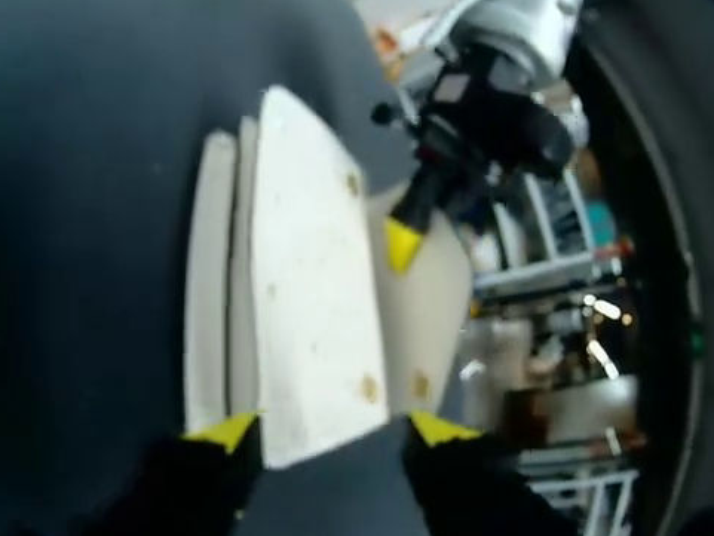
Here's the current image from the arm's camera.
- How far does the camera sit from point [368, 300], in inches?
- ~8.3 inches
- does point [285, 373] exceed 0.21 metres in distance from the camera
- No
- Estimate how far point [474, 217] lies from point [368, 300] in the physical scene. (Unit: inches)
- ~109.4 inches
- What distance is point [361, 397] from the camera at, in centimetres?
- ~17.8 centimetres
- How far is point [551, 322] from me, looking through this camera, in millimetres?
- ~3219 millimetres
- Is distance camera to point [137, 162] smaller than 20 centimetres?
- Yes
